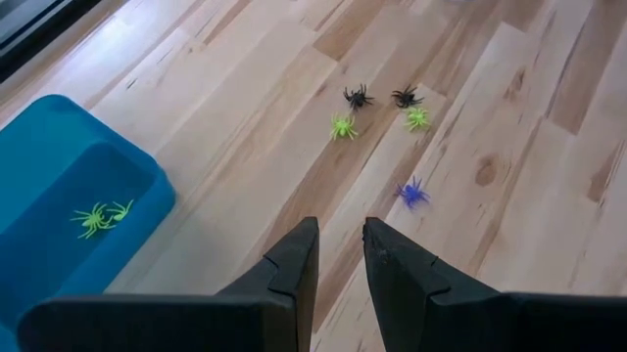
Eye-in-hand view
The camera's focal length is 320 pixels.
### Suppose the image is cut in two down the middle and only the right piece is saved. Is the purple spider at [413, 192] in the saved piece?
yes

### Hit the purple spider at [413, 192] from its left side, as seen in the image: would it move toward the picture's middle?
no

